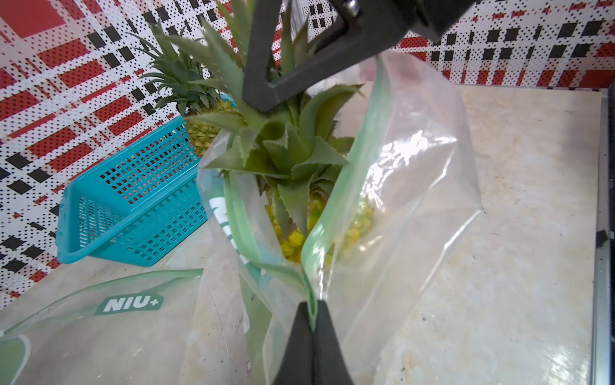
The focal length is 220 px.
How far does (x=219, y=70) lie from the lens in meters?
0.113

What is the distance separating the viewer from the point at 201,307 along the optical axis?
0.964 feet

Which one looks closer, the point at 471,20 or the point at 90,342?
the point at 90,342

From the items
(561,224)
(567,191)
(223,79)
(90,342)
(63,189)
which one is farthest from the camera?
(63,189)

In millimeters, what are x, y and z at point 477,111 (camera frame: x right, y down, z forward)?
(317, -141, 411)

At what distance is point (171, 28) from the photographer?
494 millimetres

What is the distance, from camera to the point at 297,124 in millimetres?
121

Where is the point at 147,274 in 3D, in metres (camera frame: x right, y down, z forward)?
(-0.267, 0.129, 0.352)

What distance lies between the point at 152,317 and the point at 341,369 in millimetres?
354

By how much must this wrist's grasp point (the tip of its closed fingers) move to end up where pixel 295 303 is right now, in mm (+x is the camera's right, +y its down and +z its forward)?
(-7, -1, 7)

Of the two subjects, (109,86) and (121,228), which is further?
(109,86)

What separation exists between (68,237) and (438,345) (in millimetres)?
474

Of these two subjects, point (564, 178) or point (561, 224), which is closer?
point (561, 224)

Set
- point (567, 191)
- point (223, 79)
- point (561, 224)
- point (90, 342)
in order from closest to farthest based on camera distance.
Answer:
point (223, 79) < point (561, 224) < point (567, 191) < point (90, 342)

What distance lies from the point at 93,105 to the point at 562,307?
2.507 ft

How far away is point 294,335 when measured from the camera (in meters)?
0.074

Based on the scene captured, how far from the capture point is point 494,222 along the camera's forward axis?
0.270 m

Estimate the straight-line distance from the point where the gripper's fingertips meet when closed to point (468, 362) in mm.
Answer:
197

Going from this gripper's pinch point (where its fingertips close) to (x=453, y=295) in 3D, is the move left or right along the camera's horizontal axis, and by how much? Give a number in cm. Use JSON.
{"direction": "right", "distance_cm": 15.2}

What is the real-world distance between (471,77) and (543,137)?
27.1 cm

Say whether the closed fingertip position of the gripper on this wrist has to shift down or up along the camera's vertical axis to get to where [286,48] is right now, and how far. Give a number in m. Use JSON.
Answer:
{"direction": "up", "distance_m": 0.114}

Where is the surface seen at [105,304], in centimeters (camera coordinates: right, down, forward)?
(-25.0, 13.0, 26.1)

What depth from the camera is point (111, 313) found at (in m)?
0.254

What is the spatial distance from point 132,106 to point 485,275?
69.4 centimetres

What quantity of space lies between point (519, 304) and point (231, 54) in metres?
0.316

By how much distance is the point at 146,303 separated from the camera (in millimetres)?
271

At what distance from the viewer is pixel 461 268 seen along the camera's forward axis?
24.6 cm
